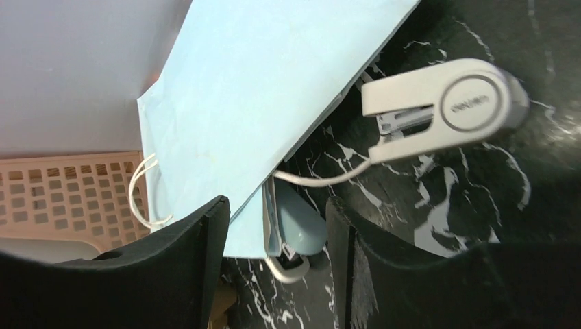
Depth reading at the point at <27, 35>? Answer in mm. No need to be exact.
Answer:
Around 285 millimeters.
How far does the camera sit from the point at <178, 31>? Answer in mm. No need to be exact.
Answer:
Somewhere near 339 millimeters.
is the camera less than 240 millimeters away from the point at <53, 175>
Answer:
no
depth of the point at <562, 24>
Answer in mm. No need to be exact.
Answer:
Somewhere near 108 millimeters.
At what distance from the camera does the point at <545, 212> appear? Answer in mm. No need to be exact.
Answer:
I'd say 117 millimeters.
